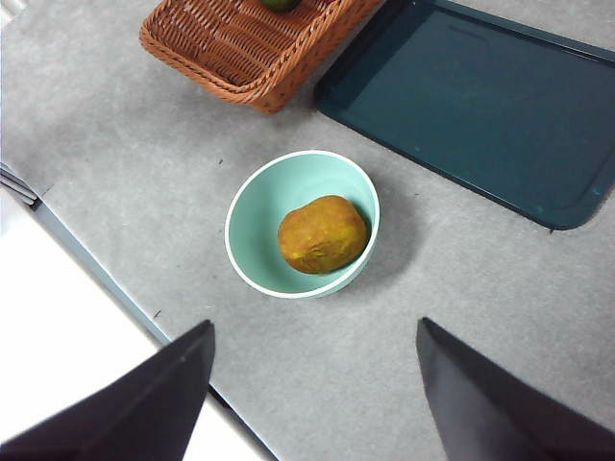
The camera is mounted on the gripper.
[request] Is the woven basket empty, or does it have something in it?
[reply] The woven basket has something dark green in it.
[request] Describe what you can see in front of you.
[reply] On a grey surface there is a mint-green bowl holding a lumpy orange-brown object, with a brown woven basket and a dark rectangular tray nearby and dark gripper fingers at the bottom edge.
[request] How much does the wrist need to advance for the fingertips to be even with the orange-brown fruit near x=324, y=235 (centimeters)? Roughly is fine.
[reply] About 20 centimeters.
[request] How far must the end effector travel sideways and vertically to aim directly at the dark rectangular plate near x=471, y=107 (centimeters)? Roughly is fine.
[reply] Right by 14 centimeters; up by 3 centimeters.
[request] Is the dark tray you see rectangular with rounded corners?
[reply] Yes, the dark tray is rectangular with rounded corners.
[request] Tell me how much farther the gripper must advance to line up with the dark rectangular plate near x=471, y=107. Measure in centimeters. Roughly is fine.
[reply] About 29 centimeters.
